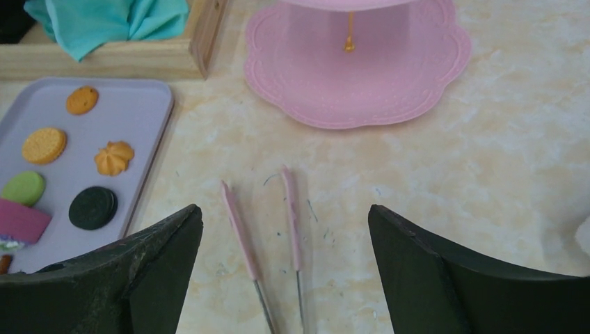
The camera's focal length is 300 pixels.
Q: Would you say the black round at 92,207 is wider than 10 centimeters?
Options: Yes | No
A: No
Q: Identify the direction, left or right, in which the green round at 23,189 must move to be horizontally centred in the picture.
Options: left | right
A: right
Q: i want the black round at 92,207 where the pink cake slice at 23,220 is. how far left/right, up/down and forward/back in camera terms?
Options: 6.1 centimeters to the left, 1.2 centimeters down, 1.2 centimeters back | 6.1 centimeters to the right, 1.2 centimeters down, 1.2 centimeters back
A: 6.1 centimeters to the left, 1.2 centimeters down, 1.2 centimeters back
